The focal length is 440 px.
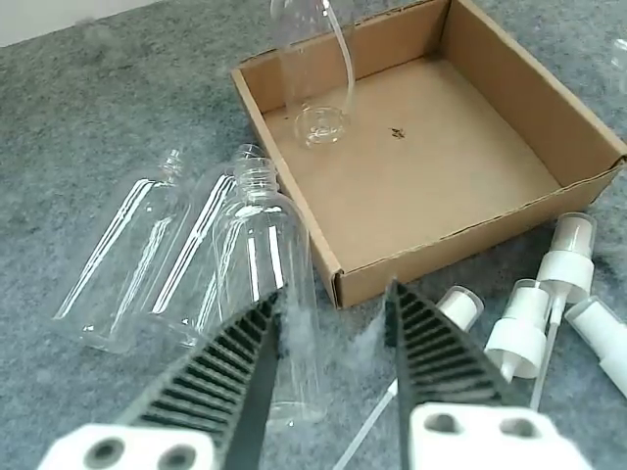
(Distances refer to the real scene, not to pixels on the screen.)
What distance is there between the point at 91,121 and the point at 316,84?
0.163m

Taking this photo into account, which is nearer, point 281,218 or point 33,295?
point 281,218

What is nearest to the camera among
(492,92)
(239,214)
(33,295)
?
(239,214)

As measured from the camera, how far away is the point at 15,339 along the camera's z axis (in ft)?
0.752

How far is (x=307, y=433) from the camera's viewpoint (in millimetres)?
194

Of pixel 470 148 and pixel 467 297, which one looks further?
pixel 470 148

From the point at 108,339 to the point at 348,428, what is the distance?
0.416ft

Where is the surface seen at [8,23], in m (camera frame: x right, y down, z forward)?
(-0.246, -0.171, 0.354)

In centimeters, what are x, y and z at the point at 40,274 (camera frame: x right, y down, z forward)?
(-15.2, 2.2, 24.8)

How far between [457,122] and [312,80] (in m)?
0.094

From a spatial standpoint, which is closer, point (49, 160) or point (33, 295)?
point (33, 295)

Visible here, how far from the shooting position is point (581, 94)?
28.2cm

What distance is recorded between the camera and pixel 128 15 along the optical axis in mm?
373

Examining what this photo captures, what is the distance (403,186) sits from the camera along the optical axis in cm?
25.6

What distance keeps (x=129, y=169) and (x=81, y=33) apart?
165 millimetres

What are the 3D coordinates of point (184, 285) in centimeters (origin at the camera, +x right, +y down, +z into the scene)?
(-6.9, 2.7, 23.7)

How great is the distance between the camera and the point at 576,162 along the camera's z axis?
0.230m

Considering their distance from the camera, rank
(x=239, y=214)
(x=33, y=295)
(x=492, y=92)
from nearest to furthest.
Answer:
(x=239, y=214), (x=33, y=295), (x=492, y=92)

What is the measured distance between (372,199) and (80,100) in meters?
0.227

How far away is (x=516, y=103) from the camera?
0.849 ft

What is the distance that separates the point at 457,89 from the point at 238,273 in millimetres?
199

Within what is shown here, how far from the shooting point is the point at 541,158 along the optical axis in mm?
254

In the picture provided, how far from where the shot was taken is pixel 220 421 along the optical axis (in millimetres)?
80
